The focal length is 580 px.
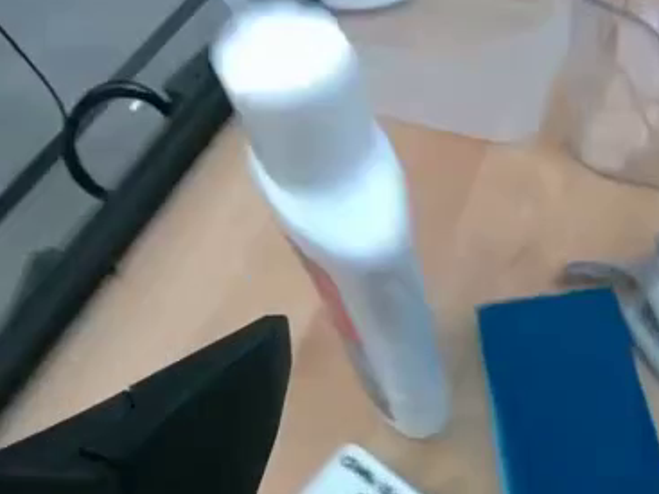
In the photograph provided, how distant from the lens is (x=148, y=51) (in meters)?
1.872

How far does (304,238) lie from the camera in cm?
13.0

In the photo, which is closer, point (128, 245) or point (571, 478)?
point (571, 478)

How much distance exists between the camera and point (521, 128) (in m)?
0.307

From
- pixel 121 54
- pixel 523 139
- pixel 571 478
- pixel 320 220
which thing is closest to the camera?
pixel 320 220

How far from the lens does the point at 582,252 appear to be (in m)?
0.272

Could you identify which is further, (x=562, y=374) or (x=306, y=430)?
(x=306, y=430)

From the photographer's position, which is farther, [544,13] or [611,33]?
[544,13]

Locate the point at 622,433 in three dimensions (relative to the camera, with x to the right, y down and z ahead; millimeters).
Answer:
(113, 73, 211)

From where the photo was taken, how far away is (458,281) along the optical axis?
0.913 feet

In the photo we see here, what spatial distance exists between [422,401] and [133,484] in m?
0.157

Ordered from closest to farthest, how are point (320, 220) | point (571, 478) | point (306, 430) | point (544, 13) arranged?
point (320, 220) < point (571, 478) < point (306, 430) < point (544, 13)

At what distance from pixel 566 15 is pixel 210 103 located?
208 mm

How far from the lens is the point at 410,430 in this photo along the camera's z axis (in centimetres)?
23.6

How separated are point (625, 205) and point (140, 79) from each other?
5.707ft

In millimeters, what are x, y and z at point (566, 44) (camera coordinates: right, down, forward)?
(110, -95, 254)

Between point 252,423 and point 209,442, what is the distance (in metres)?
0.013

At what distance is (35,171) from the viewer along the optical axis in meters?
1.664

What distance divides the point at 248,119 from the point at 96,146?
1.620 m

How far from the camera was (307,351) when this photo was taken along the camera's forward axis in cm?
27.7

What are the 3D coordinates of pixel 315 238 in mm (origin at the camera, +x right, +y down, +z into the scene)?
(-3, -2, 127)

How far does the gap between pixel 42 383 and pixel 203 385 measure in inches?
9.89

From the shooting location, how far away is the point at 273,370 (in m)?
0.101
